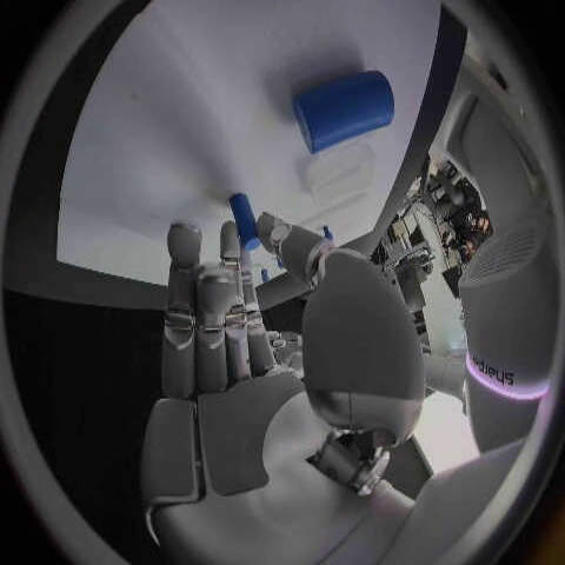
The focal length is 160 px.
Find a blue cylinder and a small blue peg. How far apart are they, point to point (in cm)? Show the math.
Blue cylinder: pixel (344, 110), depth ≈ 6.8 cm
Small blue peg: pixel (244, 221), depth ≈ 12.2 cm
Offset in the image plane ≈ 7.9 cm
Depth offset = 12.2 - 6.8 = 5.4 cm
Straight-line distance = √(offset in the image plane² + depth offset²) = √(7.9² + 5.4²) = 9.6 cm
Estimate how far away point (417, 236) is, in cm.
114.8
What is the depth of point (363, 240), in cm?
38.1
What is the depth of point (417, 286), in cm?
104.8
